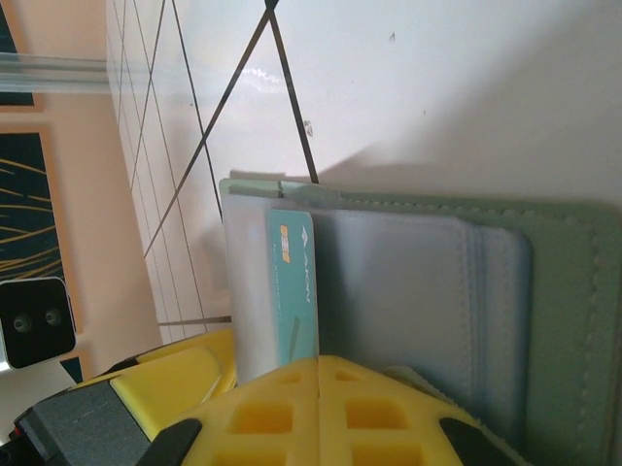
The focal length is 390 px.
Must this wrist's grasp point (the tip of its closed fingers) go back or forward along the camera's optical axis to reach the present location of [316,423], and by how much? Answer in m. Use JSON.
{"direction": "back", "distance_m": 0.031}

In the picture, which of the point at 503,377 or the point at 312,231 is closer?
the point at 503,377

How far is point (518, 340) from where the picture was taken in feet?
0.21

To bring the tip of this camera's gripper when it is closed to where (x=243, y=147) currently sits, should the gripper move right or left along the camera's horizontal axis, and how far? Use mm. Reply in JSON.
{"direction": "left", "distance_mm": 31}

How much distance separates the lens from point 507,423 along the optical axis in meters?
0.07

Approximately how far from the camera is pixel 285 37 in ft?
0.39

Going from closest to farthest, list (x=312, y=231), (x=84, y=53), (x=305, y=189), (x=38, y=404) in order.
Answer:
(x=312, y=231) < (x=305, y=189) < (x=38, y=404) < (x=84, y=53)

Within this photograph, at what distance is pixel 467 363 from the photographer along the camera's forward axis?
7.3 cm

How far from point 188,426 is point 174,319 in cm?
38.0

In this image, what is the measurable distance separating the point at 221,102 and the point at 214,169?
3.8 cm

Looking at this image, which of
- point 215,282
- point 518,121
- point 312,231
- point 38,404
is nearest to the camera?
point 518,121

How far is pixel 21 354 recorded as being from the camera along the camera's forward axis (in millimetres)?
178

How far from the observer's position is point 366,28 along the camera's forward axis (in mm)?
88

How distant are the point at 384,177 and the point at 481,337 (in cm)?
4.1

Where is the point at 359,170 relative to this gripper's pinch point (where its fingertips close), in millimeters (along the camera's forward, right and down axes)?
(6, 10, -52)

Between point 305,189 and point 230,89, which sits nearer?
point 305,189

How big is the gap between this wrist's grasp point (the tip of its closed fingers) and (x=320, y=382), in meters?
0.02

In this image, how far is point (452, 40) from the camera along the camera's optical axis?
0.07 meters

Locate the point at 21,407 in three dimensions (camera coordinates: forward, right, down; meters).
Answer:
(0.178, -0.135, 0.080)

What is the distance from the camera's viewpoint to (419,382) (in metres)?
0.08

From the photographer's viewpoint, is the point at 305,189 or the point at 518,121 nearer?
the point at 518,121

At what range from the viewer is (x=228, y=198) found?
174mm

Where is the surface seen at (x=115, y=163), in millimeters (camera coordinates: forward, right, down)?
(620, -318, -120)

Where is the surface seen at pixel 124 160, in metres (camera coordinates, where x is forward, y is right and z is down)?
(0.577, -0.281, -0.116)

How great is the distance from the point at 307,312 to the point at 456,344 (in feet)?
0.13

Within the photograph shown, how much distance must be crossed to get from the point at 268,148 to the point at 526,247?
0.333 ft

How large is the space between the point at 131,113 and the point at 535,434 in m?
0.47
